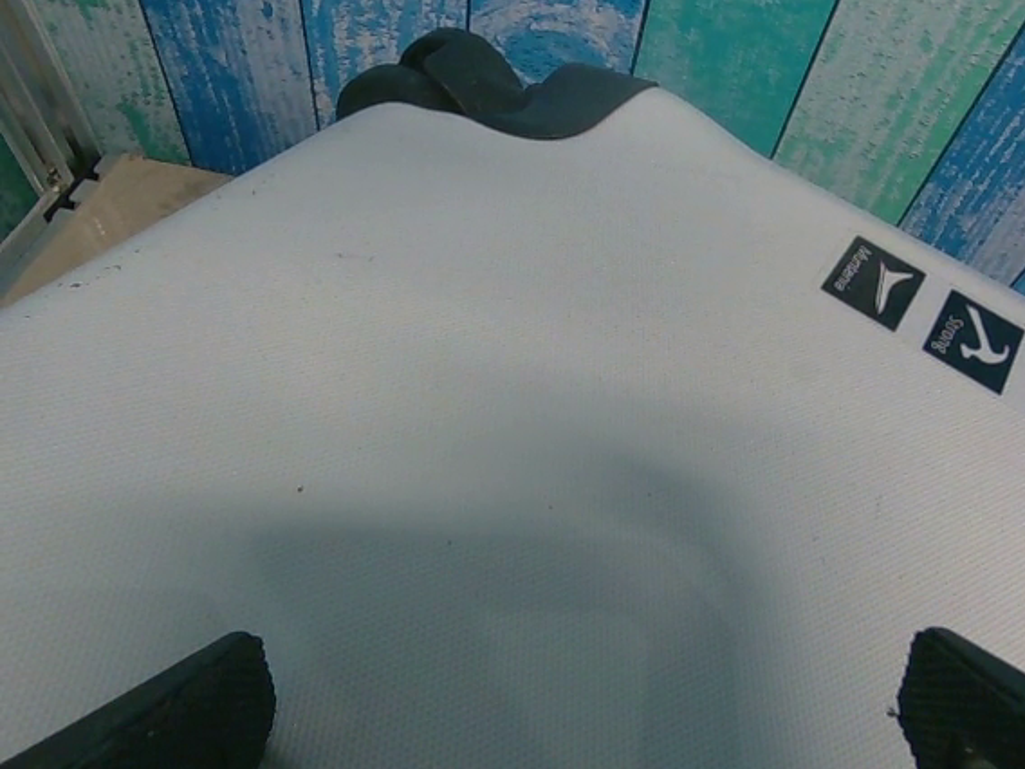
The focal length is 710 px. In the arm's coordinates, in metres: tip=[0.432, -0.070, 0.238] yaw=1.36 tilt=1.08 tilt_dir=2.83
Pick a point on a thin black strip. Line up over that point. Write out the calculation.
Thin black strip: at (944, 150)
Where the gripper would land: (574, 689)
Gap right in the image ≈ 0.236 m
Gap up in the image ≈ 0.337 m
Image right, in the arm's axes = (cos(yaw), sin(yaw)) = (cos(1.36), sin(1.36)) = (0.209, 0.978)
Image up, in the arm's axes = (-sin(yaw), cos(yaw)) = (-0.978, 0.209)
Move = gap right × image right + gap up × image up = 0.236 × (0.209, 0.978) + 0.337 × (-0.978, 0.209) = (-0.280, 0.301) m
New position = tip + move = (0.432, -0.070) + (-0.280, 0.301) = (0.152, 0.231) m
Distance to move = √((-0.280)² + 0.301²) = 0.411 m
Lined up already (within 0.02 m)? 0.411 ≥ 0.02, so no
